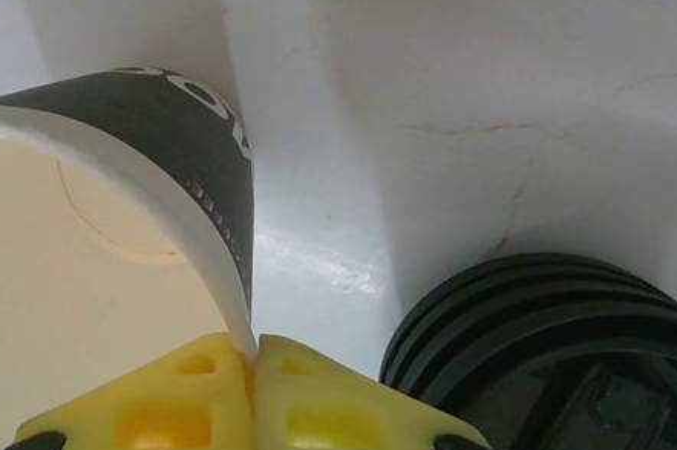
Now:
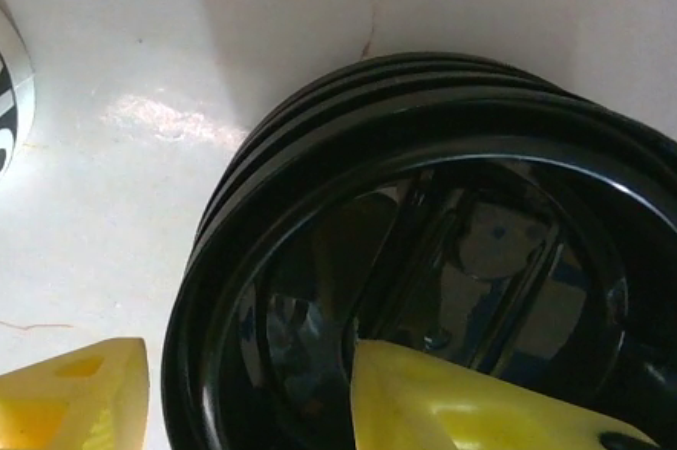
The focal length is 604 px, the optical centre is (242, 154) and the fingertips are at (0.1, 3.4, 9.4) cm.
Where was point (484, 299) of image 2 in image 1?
[614, 446]
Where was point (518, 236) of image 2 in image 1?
[641, 402]
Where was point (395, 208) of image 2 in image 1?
[548, 373]
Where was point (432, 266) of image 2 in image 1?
[577, 418]
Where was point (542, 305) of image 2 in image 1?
out of view
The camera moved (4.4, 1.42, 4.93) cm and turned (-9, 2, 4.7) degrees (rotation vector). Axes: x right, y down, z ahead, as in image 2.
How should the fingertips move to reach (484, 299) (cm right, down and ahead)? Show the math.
Match in image 1: (614, 446)
Lens distortion: small
With the camera's turn undone = (614, 446) rotated by (9, -2, -4.7) degrees = (583, 304)
Disparity in x = 583 - 484 = 99 px
Pixels from centre = 583 - 242 = 341 px
Depth = (focal length * move right - pixels from centre * move ahead) / disparity = (604 * 4.4 - 341 * 4.93) / 99 = (2657.6 - 1681.13) / 99 = 976.47 / 99 = 9.9 cm
Right of the camera = (x - centre x) * depth / focal length = (484 - 242) * 9.9 / 604 = 4.0 cm
Down from the camera = (y - centre y) * depth / focal length = (299 - 154) * 9.9 / 604 = 2.4 cm
Offset = (right, down, depth) - fingertips = (4.0, 2.4, 9.9) - (0.1, 3.4, 9.4) = (3.9, -1.0, 0.5) cm
Between the fingers? maybe
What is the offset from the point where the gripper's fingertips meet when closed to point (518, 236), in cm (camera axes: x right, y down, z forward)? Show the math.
Match in image 1: (641, 402)
Lens distortion: small
With the camera's turn undone = (641, 402) rotated by (9, -2, -4.7) degrees = (608, 263)
Disparity in x = 608 - 518 = 90 px
Pixels from centre = 608 - 242 = 366 px
Depth = (focal length * move right - pixels from centre * move ahead) / disparity = (604 * 4.4 - 366 * 4.93) / 90 = (2657.6 - 1804.38) / 90 = 853.22 / 90 = 9.5 cm
Right of the camera = (x - centre x) * depth / focal length = (518 - 242) * 9.5 / 604 = 4.3 cm
Down from the camera = (y - centre y) * depth / focal length = (236 - 154) * 9.5 / 604 = 1.3 cm
Offset = (right, down, depth) - fingertips = (4.3, 1.3, 9.5) - (0.1, 3.4, 9.4) = (4.2, -2.1, 0.1) cm
Between the fingers? maybe
